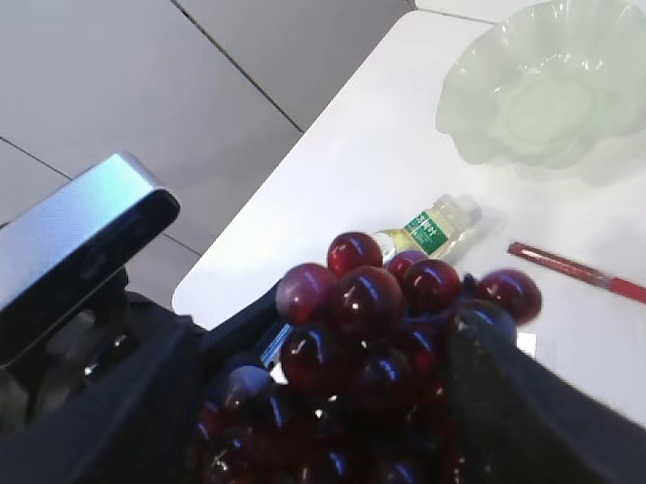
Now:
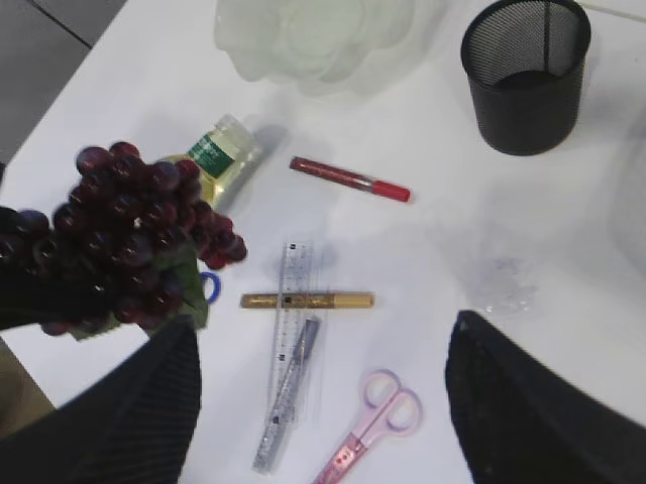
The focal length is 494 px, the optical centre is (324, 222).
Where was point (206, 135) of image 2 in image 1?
[424, 212]
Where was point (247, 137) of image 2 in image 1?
[463, 218]
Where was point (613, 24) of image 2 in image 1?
out of view
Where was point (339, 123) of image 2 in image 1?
[566, 211]
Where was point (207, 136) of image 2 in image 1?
[425, 213]
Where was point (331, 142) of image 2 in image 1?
[556, 230]
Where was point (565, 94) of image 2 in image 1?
out of view
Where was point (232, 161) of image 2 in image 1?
[446, 240]
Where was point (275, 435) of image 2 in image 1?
out of view
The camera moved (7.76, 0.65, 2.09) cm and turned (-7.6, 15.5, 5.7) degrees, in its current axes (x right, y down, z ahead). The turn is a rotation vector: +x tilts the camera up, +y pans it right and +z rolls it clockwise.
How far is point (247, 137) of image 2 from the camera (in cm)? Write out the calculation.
Match in image 1: (463, 218)
Lens distortion: small
Corrected for the turn = (463, 218) rotated by (7.6, -15.5, -5.7) degrees = (322, 146)
Disparity in x = 322 − 247 = 75 px
Pixels from centre = 322 − 324 = -2 px
Depth = (focal length × move right − pixels from centre × move ahead) / disparity = (494 × 7.76 − (-2) × 2.09) / 75 = (3833.44 − (-4.18)) / 75 = 3837.62 / 75 = 51.2 cm
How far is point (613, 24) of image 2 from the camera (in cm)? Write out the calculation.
Match in image 1: out of view, so can't triangulate
Depth ≈ 42.4 cm
